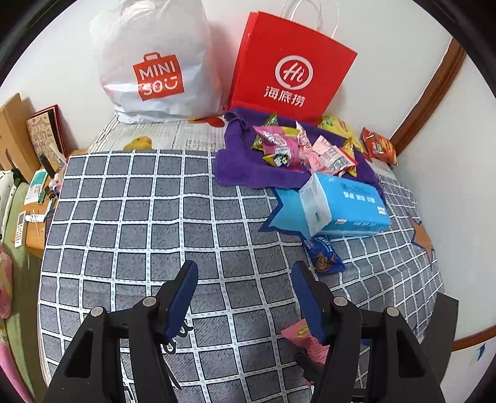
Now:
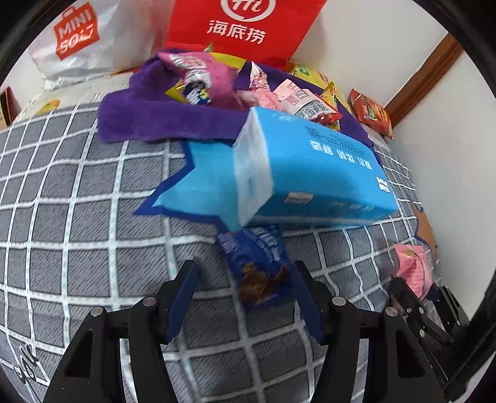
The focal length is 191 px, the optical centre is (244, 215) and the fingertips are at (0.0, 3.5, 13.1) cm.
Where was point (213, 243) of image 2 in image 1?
[300, 245]
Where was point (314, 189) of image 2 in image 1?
[347, 217]
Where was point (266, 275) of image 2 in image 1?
[327, 259]
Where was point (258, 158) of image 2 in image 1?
[321, 203]
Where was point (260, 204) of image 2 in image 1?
[324, 225]
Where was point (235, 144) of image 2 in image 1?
[301, 191]
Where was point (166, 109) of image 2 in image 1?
[268, 171]
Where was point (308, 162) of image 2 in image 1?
[343, 204]
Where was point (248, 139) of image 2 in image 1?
[313, 191]
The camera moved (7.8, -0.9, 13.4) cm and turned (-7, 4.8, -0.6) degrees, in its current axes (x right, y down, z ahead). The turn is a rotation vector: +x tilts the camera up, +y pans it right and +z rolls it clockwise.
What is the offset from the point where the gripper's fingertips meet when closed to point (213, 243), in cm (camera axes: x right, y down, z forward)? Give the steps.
Same point in image 1: (300, 245)
Lens distortion: small
With the camera's turn undone = (300, 245) rotated by (7, -4.8, 0.6) degrees = (282, 222)
Disparity in x = 282 - 213 = 69 px
Pixels from centre = 282 - 244 = 38 px
Depth = (focal length · move right - pixels from centre · move ahead) / disparity = (191 · 7.8 - 38 · 13.4) / 69 = (1489.8 - 509.2) / 69 = 980.6 / 69 = 14.2 cm
Right of the camera = (x - centre x) · depth / focal length = (213 - 244) · 14.2 / 191 = -2.3 cm
Down from the camera = (y - centre y) · depth / focal length = (243 - 215) · 14.2 / 191 = 2.1 cm
Offset = (right, down, depth) - fingertips = (-2.3, 2.1, 14.2) - (0.0, 3.5, 13.1) = (-2.3, -1.4, 1.1) cm
Between the fingers? maybe
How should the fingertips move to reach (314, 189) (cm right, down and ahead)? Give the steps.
Same point in image 1: (347, 217)
Lens distortion: too large to triangulate
Depth ≈ 11.2 cm
Right of the camera ≈ 4.4 cm
Down from the camera ≈ -1.6 cm
Offset = (right, down, depth) - fingertips = (4.4, -1.6, 11.2) - (0.0, 3.5, 13.1) = (4.4, -5.1, -1.9) cm
Between the fingers? no
